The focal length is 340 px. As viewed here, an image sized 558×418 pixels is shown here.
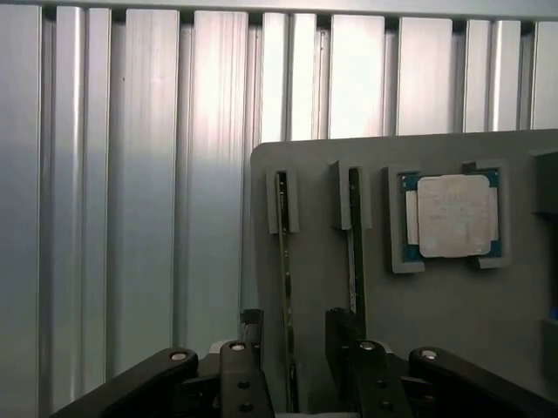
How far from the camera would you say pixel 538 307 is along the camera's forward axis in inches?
7.61

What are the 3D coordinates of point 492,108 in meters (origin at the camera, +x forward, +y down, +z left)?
(0.201, -0.062, -0.126)

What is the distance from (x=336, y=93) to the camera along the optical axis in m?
0.200

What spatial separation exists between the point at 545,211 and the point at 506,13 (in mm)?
118

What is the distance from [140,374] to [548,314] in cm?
21.7

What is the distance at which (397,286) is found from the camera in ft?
0.633

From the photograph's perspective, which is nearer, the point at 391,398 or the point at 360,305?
the point at 391,398

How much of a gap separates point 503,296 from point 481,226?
0.047 meters

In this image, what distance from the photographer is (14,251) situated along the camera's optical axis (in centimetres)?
20.1

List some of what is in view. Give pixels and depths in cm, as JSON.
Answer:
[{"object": "grey holder", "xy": [436, 331], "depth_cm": 19.4}, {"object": "ram", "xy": [283, 252], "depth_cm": 17.7}]

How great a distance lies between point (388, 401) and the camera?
77mm

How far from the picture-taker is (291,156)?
0.194 meters

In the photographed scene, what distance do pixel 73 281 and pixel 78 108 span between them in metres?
0.103

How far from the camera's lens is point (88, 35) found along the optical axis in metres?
0.201

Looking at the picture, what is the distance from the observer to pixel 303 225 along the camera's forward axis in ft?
0.631

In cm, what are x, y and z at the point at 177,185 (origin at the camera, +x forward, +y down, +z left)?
(20.2, -1.6, 5.9)

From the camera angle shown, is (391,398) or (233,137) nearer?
(391,398)

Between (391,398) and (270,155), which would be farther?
(270,155)
